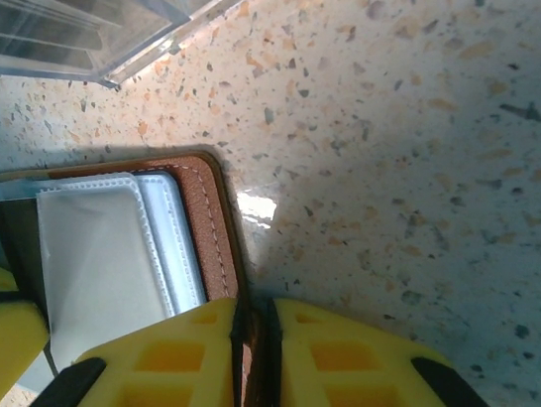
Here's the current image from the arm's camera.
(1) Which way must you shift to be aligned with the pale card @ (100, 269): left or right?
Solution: left
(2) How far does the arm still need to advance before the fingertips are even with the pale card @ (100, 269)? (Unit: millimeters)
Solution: ~17mm
